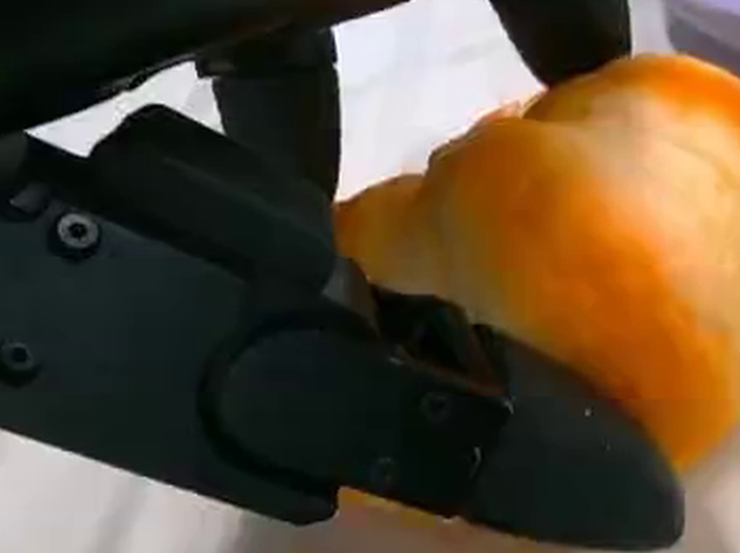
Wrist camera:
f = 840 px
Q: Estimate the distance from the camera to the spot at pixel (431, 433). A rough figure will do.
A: 4in
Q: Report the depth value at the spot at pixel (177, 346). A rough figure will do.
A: 3in
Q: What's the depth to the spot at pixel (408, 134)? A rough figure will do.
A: 10in
